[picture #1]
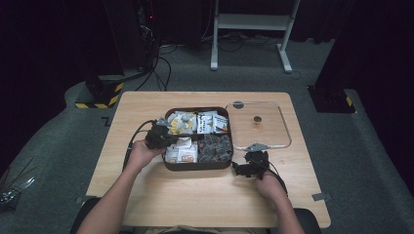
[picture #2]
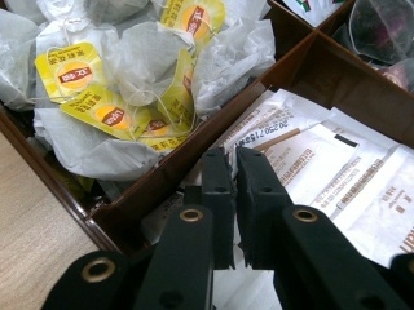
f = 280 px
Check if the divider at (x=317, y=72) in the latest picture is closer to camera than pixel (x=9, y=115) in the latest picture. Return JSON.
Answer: {"result": false}
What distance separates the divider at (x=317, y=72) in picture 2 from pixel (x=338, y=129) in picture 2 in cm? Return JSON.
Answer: {"result_cm": 3}
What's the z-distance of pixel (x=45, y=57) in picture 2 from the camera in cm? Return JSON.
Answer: {"result_cm": 13}
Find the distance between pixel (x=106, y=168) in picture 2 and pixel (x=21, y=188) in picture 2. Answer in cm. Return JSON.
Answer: {"result_cm": 8}
